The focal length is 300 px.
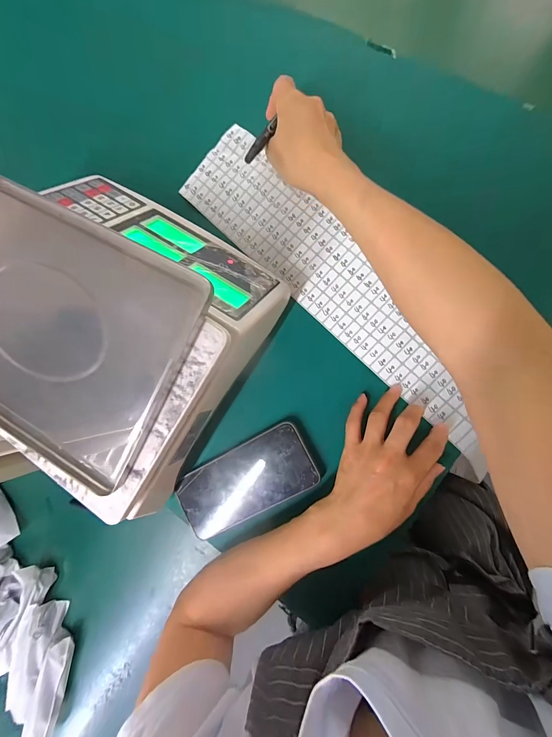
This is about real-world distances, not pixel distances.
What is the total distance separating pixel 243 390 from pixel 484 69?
1.920m

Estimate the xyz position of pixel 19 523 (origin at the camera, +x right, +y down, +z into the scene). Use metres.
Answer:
(-0.394, 0.238, 0.463)

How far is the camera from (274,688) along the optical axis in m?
0.215

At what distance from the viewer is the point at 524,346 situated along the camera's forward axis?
17.8 cm

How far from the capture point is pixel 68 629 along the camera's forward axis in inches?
17.25

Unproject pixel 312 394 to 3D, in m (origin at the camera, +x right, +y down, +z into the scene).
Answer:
(0.043, 0.030, 0.352)

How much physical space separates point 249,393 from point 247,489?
109 mm

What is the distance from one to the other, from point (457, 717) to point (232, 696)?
0.160m

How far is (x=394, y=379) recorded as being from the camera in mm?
333

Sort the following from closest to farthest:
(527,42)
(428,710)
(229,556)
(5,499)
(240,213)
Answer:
(428,710)
(229,556)
(240,213)
(5,499)
(527,42)

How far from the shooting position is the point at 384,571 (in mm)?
391

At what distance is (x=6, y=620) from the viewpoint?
42.1 cm

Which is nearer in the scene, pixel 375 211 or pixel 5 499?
pixel 375 211

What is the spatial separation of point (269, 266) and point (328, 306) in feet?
0.279

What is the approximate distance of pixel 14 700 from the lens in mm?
407

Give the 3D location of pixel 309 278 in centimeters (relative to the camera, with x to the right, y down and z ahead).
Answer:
(3.8, -10.5, 35.0)

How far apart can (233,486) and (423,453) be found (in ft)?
0.669

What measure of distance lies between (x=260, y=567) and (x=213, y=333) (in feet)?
0.750

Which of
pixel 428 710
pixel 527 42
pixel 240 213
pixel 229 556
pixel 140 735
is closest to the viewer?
pixel 428 710

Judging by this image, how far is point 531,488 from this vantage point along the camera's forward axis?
0.545 ft

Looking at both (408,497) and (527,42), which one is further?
(527,42)

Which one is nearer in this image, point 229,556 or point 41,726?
point 229,556

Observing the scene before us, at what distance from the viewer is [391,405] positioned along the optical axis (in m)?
0.310
